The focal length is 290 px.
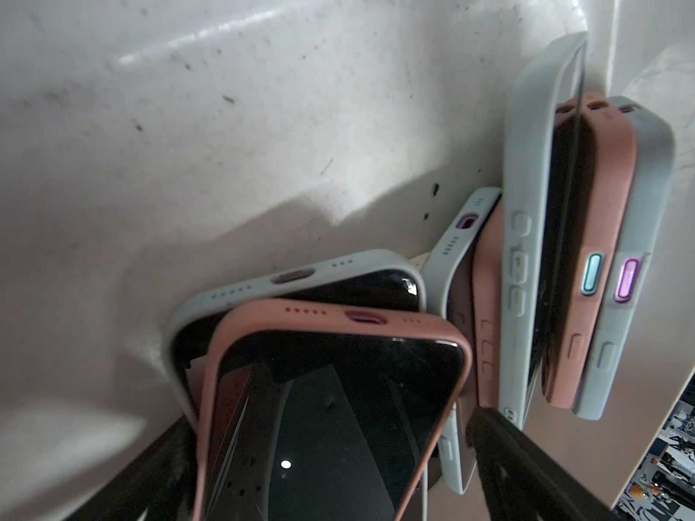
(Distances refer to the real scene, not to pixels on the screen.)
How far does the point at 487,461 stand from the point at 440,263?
0.188 ft

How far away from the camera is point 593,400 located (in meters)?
0.158

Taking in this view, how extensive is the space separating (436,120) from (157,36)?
7.9cm

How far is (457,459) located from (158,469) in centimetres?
13.2

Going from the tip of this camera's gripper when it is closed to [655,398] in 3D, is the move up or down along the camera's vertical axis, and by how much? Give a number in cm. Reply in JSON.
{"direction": "down", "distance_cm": 3.3}

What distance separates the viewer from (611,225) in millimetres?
110

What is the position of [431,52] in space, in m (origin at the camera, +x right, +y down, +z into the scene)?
(0.025, -0.058, 0.087)

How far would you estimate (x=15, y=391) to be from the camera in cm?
6.2

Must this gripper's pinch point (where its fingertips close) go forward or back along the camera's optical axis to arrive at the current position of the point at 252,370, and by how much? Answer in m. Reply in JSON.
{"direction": "back", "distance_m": 0.028}

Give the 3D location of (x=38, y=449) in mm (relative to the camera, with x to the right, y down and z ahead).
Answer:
(-75, 43, 68)

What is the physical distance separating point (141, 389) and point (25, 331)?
0.028 meters

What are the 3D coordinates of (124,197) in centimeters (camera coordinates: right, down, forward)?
(-4.8, -1.3, 6.1)

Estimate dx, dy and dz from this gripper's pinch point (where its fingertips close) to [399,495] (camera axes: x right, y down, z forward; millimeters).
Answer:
(21, 27, 7)

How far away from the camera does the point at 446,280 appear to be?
93 millimetres

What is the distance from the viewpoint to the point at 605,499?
0.172 meters

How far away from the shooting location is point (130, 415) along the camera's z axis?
78 mm

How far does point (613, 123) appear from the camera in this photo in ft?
0.345

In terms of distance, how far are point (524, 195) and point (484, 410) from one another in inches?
2.44

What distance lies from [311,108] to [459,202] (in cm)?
7.5

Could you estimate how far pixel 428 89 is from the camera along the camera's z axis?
3.59 inches

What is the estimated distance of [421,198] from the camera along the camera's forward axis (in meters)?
0.108

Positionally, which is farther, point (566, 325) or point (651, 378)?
point (651, 378)

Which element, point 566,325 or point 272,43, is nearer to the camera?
point 272,43

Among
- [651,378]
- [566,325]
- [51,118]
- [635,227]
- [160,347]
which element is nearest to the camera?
[51,118]

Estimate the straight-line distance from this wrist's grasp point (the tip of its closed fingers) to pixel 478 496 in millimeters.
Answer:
149

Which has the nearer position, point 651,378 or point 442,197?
point 442,197

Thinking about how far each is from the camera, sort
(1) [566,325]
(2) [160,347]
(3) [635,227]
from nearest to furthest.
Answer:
(2) [160,347] < (3) [635,227] < (1) [566,325]
